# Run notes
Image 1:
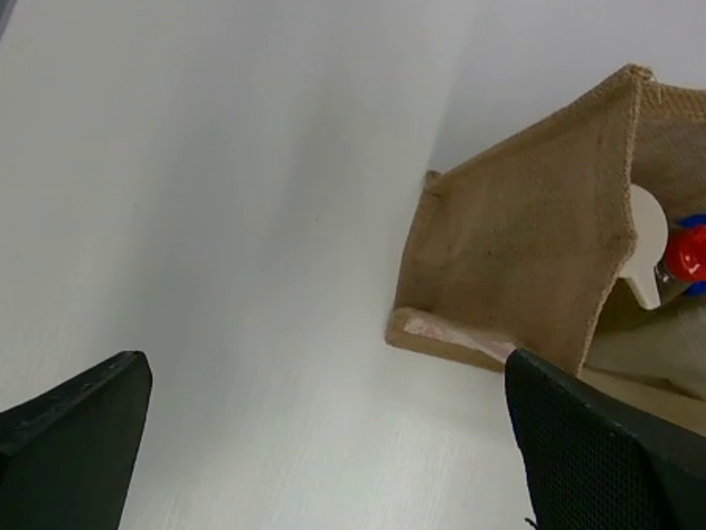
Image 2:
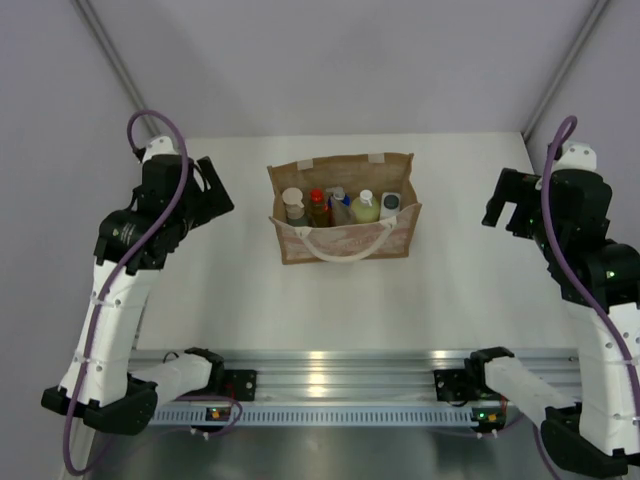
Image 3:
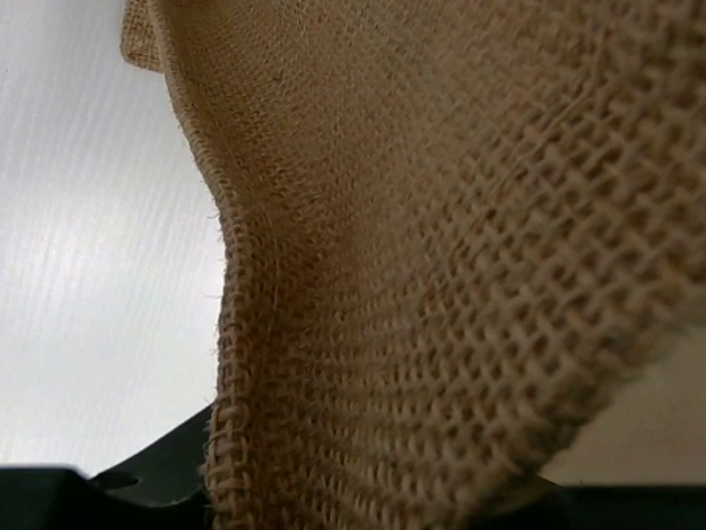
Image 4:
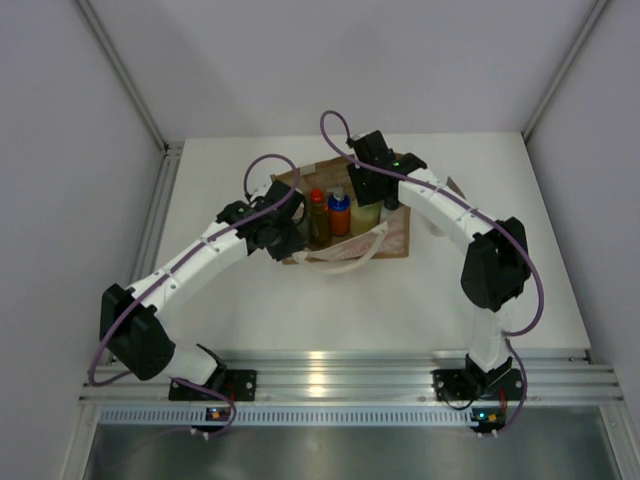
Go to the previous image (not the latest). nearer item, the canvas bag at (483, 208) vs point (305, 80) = The canvas bag at (483, 208)
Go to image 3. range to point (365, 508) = 2.5 inches
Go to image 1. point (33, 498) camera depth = 3.5 inches
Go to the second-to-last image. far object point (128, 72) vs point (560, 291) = Point (128, 72)
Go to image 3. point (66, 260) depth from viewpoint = 10.2 inches
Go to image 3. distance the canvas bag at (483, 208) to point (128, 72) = 8.2 inches
